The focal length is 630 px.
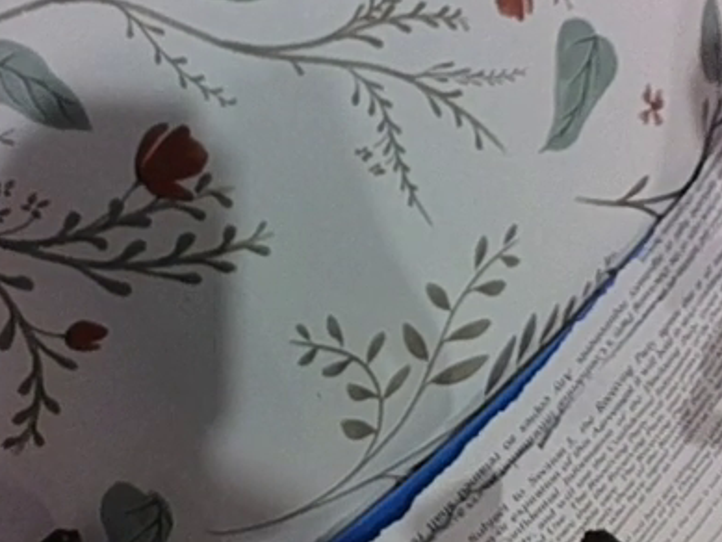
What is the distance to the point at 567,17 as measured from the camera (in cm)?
12.7

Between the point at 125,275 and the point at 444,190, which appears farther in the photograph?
the point at 444,190

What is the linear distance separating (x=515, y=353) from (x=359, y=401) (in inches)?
1.46

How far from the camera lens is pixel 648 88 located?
14.1 centimetres

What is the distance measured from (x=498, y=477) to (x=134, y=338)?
8.0 cm

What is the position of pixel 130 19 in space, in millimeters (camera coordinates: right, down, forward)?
(-36, -39, 89)

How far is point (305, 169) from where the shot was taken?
0.105 meters

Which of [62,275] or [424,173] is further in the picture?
[424,173]

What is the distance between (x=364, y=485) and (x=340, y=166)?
0.061m

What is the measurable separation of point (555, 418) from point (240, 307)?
7.5cm

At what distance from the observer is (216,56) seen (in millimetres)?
96

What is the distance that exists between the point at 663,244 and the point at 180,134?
0.118 metres

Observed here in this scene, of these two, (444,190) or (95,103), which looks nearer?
(95,103)

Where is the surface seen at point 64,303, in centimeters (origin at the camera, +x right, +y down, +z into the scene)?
(-4.6, 0.5, 9.0)

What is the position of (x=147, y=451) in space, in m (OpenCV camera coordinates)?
(-0.035, 0.030, 0.099)

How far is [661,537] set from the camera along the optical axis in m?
0.161

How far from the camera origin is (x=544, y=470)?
0.438ft

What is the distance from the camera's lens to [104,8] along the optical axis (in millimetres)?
87

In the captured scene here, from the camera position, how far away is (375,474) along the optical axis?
0.390 ft

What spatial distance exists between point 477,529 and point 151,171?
0.097m

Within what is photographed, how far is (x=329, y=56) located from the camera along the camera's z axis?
0.104 metres
